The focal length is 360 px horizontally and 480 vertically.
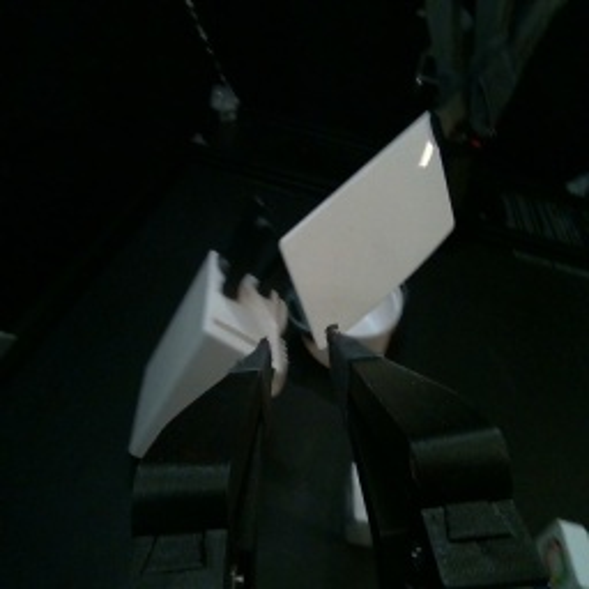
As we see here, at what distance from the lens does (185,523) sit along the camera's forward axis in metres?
0.068

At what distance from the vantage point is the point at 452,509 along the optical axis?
0.237 ft

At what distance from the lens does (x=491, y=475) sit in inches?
2.86

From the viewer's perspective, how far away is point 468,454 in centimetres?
7.4

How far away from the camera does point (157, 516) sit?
6.8 centimetres

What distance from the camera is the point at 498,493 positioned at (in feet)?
0.239

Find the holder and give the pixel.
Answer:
(199, 346)

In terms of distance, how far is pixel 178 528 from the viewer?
0.068 meters

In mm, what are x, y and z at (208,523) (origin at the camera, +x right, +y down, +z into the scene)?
(-17, 33, 69)

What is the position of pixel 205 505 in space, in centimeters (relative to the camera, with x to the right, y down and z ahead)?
(-1.7, 3.0, 6.9)

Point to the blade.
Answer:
(369, 219)

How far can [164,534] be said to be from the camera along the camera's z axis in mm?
68
